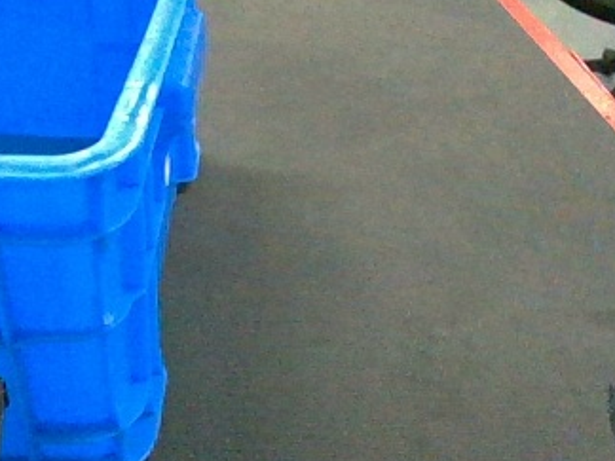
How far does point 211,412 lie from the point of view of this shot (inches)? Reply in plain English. Roughly 14.7 inches.
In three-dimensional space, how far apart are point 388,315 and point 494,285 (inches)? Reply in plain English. I'd say 3.0 inches.
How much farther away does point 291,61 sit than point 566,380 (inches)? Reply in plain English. Point 291,61 is 14.5 inches farther back.
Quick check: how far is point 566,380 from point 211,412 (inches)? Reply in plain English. About 7.4 inches apart.
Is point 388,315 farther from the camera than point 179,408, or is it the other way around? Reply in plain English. Point 388,315 is farther.
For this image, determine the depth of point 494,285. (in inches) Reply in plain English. Point 494,285 sits about 18.9 inches away.
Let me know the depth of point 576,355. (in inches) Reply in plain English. I'd estimate 17.0 inches.
